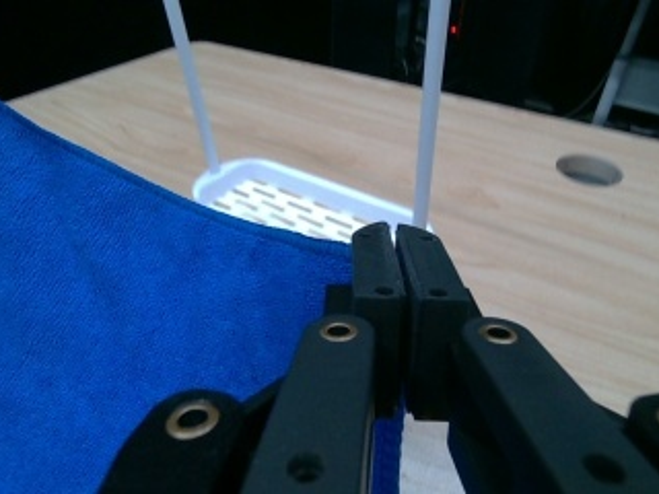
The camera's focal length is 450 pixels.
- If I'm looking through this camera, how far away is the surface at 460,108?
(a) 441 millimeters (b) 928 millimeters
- (a) 441 millimeters
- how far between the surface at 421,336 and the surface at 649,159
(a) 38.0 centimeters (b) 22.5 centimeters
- (a) 38.0 centimeters
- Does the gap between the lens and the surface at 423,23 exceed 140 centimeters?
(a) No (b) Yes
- (b) Yes
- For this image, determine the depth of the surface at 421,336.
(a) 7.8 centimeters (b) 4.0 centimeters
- (a) 7.8 centimeters
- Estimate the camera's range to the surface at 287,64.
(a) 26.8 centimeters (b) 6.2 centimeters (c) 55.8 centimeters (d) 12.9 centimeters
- (c) 55.8 centimeters
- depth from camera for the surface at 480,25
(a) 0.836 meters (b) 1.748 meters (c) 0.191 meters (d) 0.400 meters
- (b) 1.748 meters
